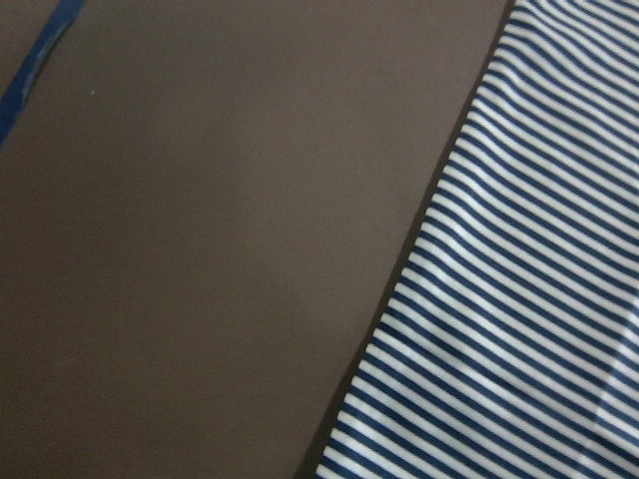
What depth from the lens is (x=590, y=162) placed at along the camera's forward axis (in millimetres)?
186

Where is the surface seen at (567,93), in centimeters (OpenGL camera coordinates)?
(10.2, 6.1, -19.1)

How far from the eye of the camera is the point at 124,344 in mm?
171

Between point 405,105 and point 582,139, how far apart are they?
7.3 cm

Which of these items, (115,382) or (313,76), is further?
(313,76)

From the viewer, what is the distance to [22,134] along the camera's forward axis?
0.604 ft

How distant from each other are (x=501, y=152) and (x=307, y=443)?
13.4 centimetres

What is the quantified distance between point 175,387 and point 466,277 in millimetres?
116

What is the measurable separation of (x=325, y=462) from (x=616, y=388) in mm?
110

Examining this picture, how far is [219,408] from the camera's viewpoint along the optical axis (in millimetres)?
168

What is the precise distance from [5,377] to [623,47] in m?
0.279

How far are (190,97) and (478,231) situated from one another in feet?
0.414

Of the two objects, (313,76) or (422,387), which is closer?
(422,387)

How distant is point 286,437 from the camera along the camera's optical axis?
167mm

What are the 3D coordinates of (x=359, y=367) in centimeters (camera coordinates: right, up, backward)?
(1.5, -4.6, -17.0)

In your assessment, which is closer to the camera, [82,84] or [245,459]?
[245,459]

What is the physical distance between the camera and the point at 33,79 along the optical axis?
188mm

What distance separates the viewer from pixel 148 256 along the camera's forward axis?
0.579 ft

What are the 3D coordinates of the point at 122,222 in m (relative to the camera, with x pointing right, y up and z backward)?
(-0.076, 0.008, -0.179)

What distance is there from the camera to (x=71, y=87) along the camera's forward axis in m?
0.188

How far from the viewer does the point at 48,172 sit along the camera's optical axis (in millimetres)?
182
